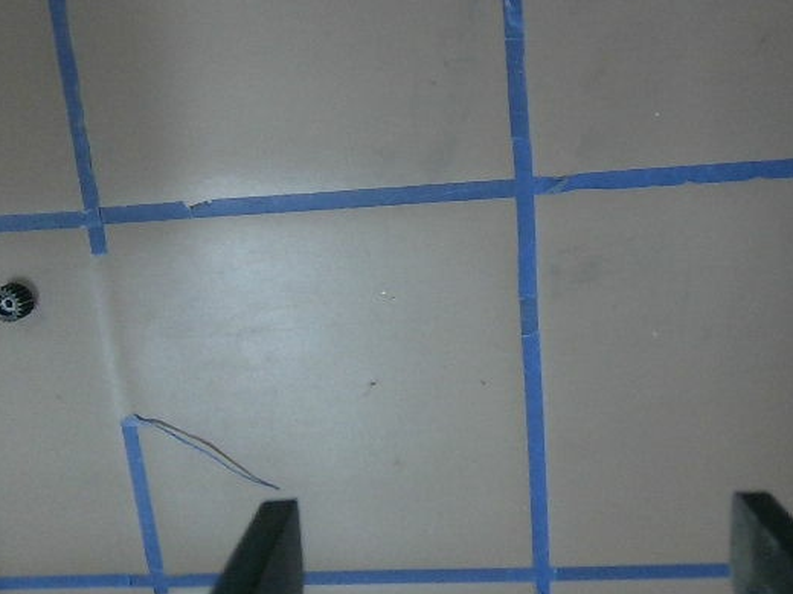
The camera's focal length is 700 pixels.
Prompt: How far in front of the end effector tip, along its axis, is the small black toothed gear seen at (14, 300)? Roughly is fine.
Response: About 253 mm along the axis.

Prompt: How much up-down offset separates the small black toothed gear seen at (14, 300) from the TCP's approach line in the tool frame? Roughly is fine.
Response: Roughly 9 mm up.

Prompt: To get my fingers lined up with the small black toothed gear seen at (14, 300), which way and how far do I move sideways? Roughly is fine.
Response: Estimate: 272 mm to the left.

